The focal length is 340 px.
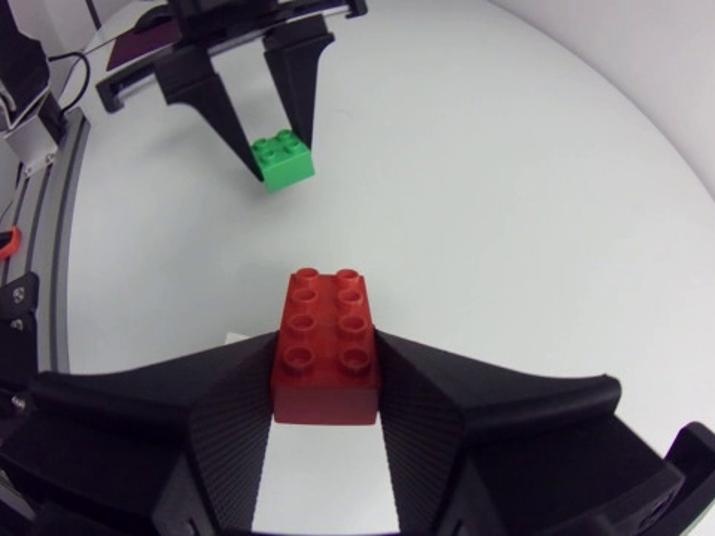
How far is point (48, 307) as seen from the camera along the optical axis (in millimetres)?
185

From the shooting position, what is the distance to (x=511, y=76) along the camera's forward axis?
0.397m

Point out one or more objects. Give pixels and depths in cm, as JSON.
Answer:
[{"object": "red duplo brick", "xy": [326, 341], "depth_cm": 10.8}]

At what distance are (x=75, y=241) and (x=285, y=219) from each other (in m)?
0.217

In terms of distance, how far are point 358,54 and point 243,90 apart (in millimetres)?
168

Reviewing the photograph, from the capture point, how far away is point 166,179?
28.2 cm

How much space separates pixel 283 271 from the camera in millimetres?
241

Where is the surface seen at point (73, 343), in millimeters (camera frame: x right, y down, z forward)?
(-229, 66, 201)

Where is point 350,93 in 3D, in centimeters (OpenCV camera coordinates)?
(-0.5, -19.8, 34.9)

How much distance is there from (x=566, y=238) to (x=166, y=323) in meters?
0.337

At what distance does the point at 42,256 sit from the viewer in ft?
0.640

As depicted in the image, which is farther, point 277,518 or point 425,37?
point 425,37

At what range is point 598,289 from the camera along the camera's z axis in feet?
0.789

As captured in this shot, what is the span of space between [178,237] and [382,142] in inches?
8.08

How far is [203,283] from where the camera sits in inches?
9.18

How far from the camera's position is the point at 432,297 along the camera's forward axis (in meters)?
0.235

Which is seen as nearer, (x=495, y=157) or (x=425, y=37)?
(x=495, y=157)

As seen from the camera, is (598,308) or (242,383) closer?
(242,383)
